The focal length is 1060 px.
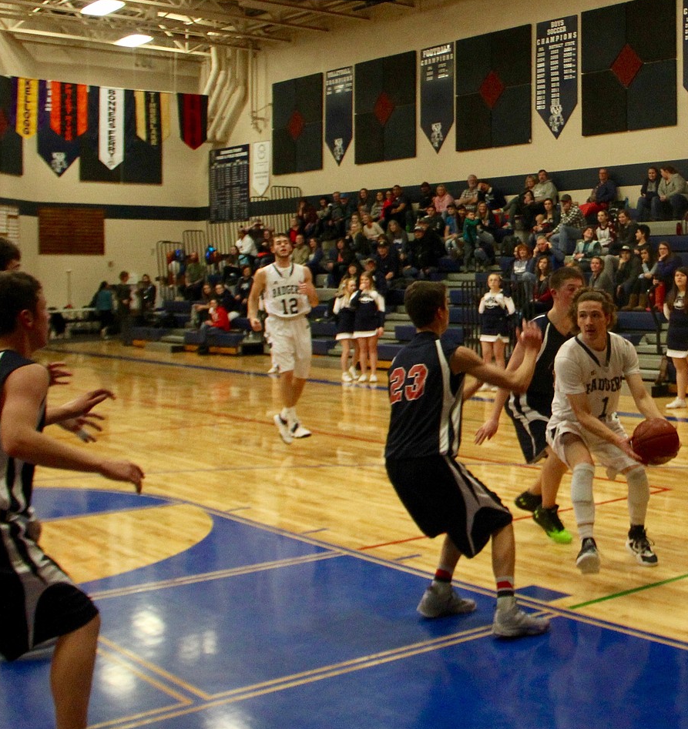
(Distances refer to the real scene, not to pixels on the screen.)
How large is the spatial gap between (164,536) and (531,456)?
2207 mm

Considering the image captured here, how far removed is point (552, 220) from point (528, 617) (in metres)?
14.1

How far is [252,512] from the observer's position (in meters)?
6.89

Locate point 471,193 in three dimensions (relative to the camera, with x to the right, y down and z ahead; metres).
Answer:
(2.42, -3.24, 19.96)

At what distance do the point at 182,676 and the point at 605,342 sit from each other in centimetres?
268

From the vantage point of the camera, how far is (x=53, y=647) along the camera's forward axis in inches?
172

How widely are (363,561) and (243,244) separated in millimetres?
18557

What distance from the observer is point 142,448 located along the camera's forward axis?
377 inches

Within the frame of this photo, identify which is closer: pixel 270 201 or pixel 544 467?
pixel 544 467

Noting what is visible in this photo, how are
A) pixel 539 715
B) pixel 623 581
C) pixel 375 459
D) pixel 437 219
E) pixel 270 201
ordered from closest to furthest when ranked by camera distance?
pixel 539 715, pixel 623 581, pixel 375 459, pixel 437 219, pixel 270 201

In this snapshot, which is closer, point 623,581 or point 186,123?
point 623,581

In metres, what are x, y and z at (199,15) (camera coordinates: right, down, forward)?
(-3.13, -7.59, 22.78)

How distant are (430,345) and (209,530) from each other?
2.52m

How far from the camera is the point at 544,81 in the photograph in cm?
1939

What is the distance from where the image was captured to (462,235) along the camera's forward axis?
1915 cm

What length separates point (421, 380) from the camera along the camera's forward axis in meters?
4.39

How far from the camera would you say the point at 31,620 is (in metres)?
2.98

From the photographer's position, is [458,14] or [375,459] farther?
[458,14]

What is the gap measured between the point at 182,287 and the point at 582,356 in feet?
67.1

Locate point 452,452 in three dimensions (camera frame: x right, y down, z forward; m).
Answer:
(0.45, 0.37, 4.41)

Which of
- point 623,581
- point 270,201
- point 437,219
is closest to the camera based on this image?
point 623,581

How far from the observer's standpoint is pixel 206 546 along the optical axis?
6.01 meters

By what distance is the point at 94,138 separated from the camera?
2571cm
